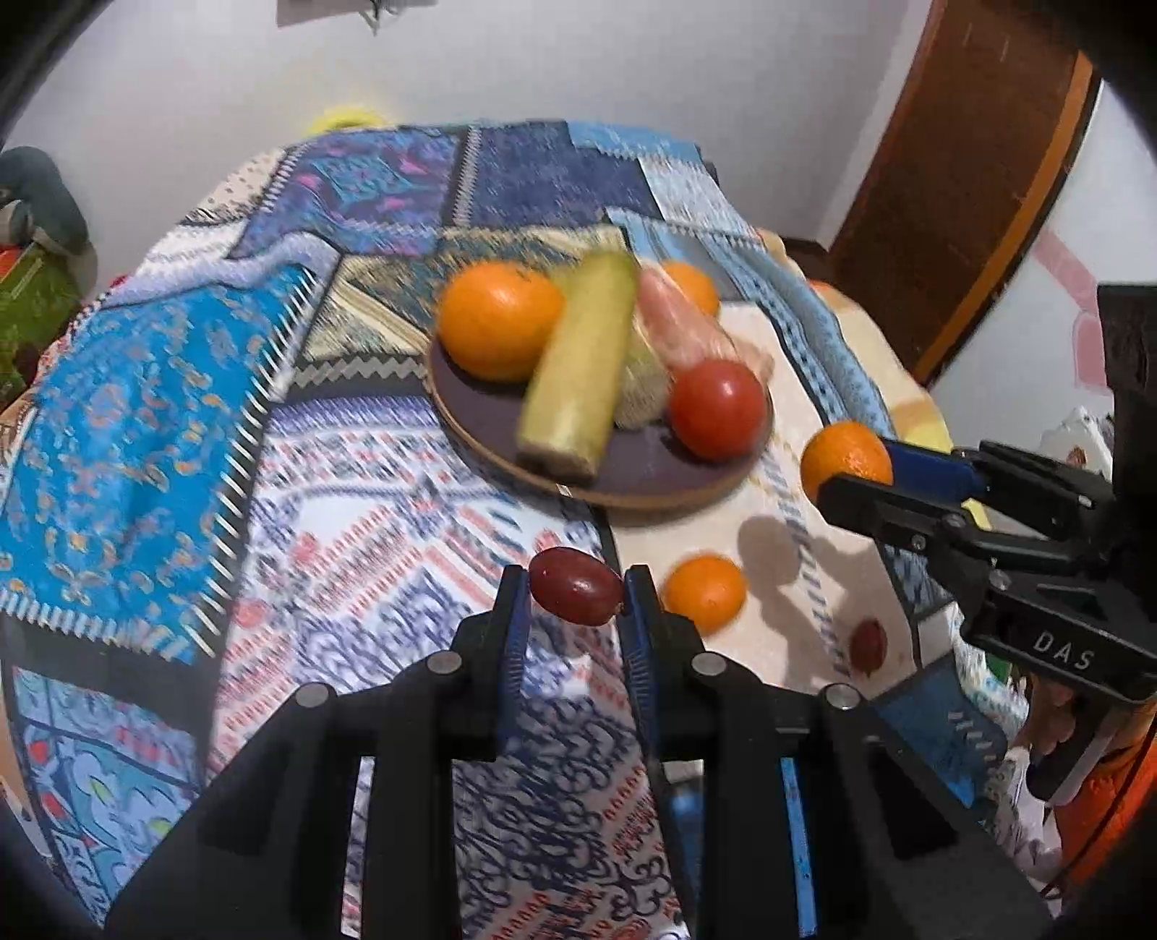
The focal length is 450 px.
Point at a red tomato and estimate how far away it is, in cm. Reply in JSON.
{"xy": [716, 409], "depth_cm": 19.2}
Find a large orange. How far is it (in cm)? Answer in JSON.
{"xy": [500, 312], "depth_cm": 19.2}
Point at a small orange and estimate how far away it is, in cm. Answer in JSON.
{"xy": [705, 588], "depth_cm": 16.0}
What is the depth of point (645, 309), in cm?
22.8
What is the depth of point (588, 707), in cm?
14.8
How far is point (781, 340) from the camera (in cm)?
30.7
